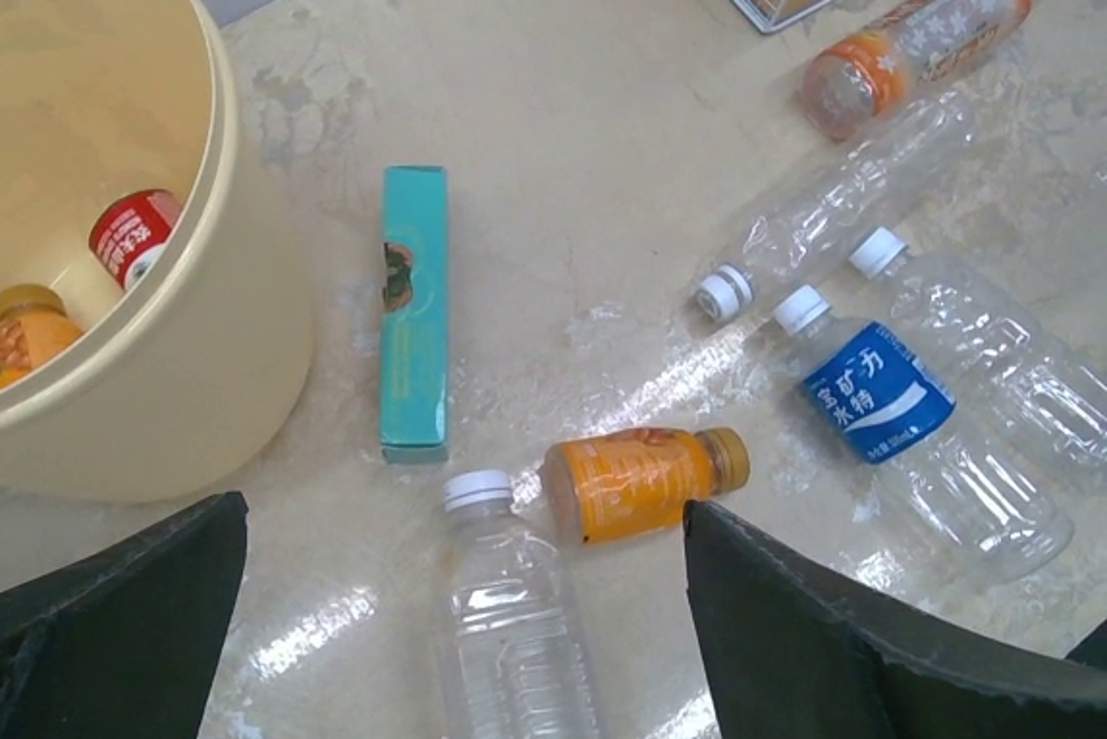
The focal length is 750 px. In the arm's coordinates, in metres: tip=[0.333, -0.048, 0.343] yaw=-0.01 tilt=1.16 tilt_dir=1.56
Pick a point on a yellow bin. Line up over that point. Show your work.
Yellow bin: pixel (54, 78)
Spot straight below the gripper: (485, 589)
Error right in the picture: about -0.232 m
Error up in the picture: about 0.262 m
Picture right, in the arm's axes = (cos(yaw), sin(yaw)) = (cos(-0.01), sin(-0.01)) = (1.000, -0.010)
Picture up, in the arm's axes = (-sin(yaw), cos(yaw)) = (0.010, 1.000)
Move = error right * picture right + error up * picture up = -0.232 * (1.000, -0.010) + 0.262 * (0.010, 1.000) = (-0.229, 0.264) m
Target = tip + move = (0.333, -0.048) + (-0.229, 0.264) = (0.104, 0.216) m
Distance to move = sqrt((-0.229)^2 + 0.264^2) = 0.349 m
Lined up before the move (within 0.02 m)? 0.349 >= 0.02, so no
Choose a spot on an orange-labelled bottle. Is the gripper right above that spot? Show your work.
Orange-labelled bottle: pixel (616, 487)
Spot straight below the gripper: (485, 589)
Error right in the picture: about 0.072 m
Error up in the picture: about 0.056 m
Picture right, in the arm's axes = (cos(yaw), sin(yaw)) = (cos(-0.01), sin(-0.01)) = (1.000, -0.010)
Picture up, in the arm's axes = (-sin(yaw), cos(yaw)) = (0.010, 1.000)
Move = error right * picture right + error up * picture up = 0.072 * (1.000, -0.010) + 0.056 * (0.010, 1.000) = (0.073, 0.055) m
Target = tip + move = (0.333, -0.048) + (0.073, 0.055) = (0.406, 0.007) m
Distance to move = sqrt(0.073^2 + 0.055^2) = 0.091 m
Lined up (within 0.02 m)? 0.091 >= 0.02, so no
